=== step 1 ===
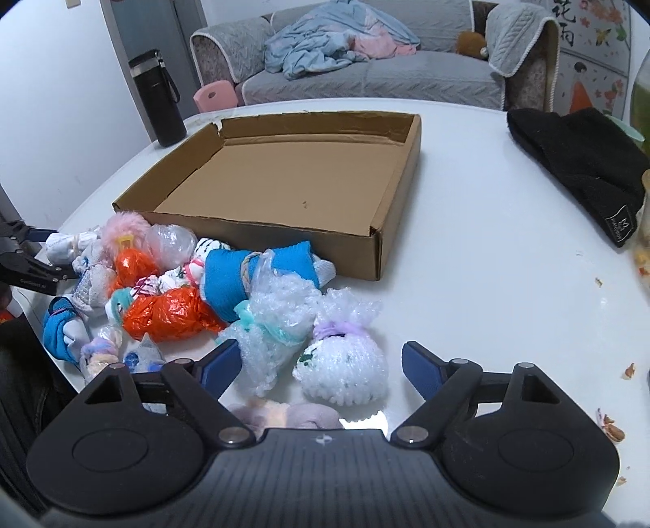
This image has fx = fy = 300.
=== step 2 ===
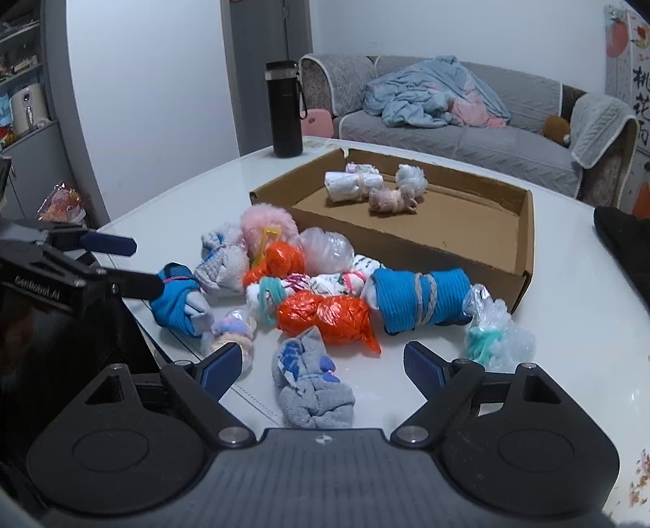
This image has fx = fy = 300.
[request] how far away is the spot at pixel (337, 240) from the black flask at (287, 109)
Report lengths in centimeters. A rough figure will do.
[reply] 45
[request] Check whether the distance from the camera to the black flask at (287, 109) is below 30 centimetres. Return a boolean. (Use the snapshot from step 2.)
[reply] false
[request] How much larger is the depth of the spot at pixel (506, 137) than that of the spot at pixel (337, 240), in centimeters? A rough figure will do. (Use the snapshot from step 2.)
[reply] 82
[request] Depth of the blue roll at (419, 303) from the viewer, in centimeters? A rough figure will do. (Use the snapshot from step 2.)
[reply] 22
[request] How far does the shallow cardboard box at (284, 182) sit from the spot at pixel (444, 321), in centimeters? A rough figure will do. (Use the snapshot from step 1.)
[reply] 23
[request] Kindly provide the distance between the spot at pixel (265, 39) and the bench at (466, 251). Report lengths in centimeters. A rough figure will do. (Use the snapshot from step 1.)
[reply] 178
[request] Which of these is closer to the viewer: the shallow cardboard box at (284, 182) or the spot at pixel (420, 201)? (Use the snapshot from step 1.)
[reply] spot at pixel (420, 201)
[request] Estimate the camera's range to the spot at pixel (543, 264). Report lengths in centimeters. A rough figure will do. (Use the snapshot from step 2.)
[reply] 30
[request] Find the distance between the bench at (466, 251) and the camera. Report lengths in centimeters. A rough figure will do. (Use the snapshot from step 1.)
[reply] 23
